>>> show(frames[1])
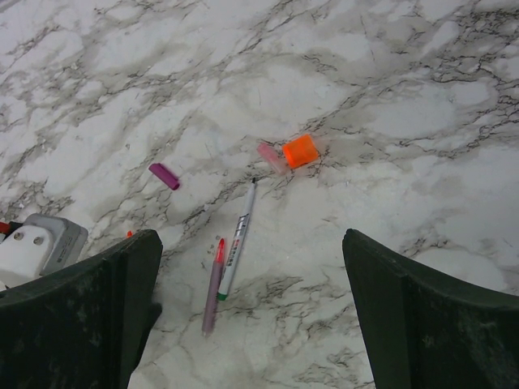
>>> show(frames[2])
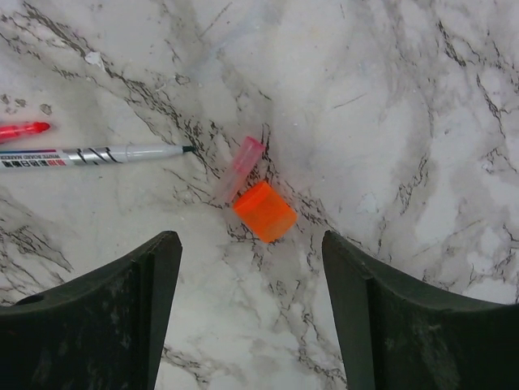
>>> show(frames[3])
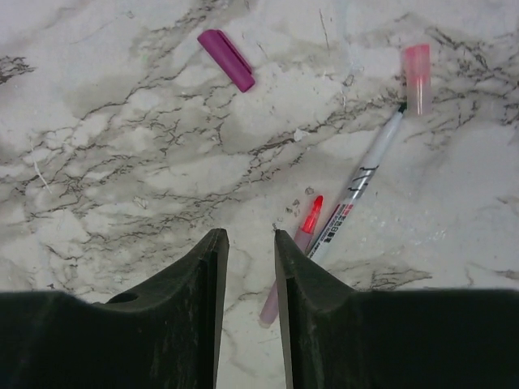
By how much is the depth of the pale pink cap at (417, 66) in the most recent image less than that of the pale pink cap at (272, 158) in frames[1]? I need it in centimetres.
14.9 centimetres.
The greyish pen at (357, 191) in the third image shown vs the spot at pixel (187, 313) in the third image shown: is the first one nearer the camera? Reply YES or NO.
NO.
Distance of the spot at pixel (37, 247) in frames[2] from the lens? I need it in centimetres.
19.5 centimetres.
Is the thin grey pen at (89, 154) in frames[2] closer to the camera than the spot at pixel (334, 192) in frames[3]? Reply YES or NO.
YES.
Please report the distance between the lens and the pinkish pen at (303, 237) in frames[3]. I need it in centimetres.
21.4 centimetres.
